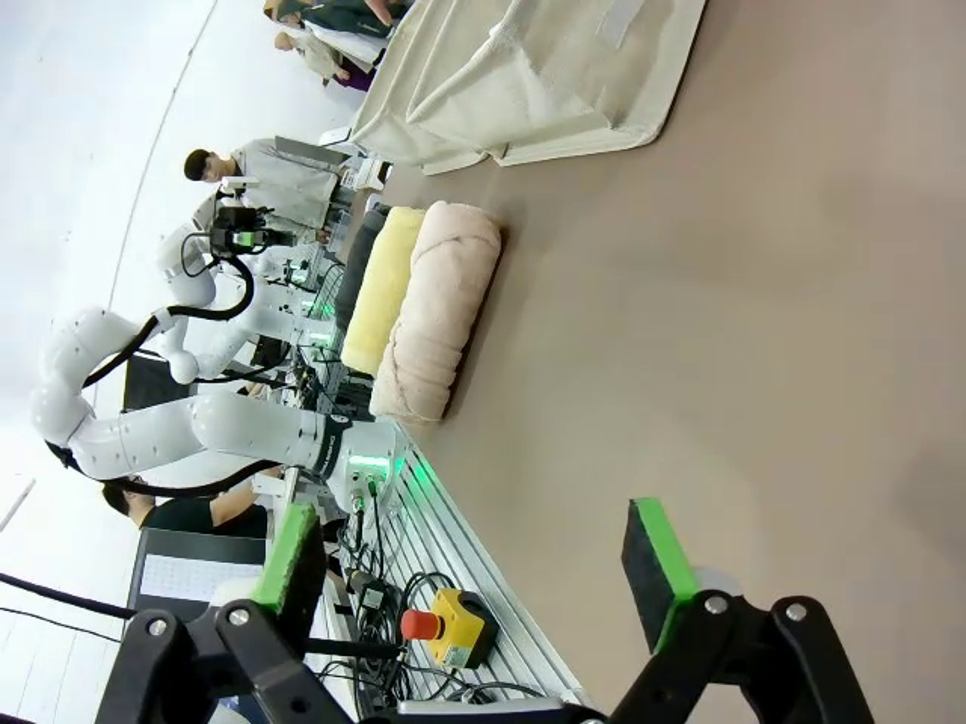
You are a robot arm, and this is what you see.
the peach-pink towel grasp width (meters): 0.07
physical length of the peach-pink towel (meters): 0.21
sensor-to-emergency stop button distance (meters): 0.60
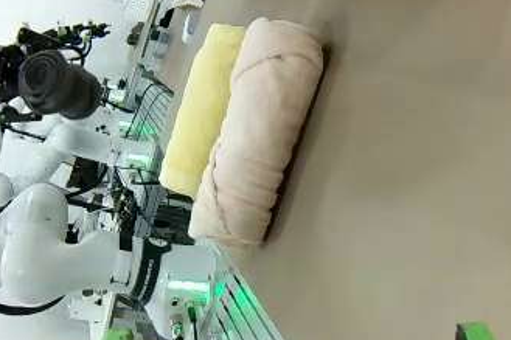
sensor-to-peach-pink towel distance (meters): 0.49
